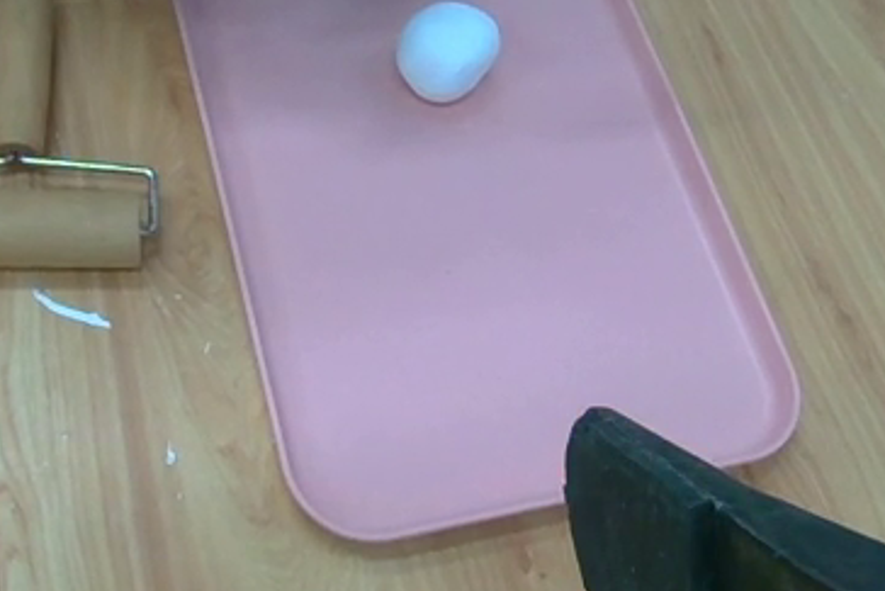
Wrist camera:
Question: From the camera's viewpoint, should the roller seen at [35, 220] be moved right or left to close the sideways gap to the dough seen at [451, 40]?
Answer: right

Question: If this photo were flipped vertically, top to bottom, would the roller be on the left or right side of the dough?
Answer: left

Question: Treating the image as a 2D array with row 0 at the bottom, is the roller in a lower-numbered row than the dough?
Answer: yes

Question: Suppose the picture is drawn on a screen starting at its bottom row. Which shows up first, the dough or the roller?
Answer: the roller

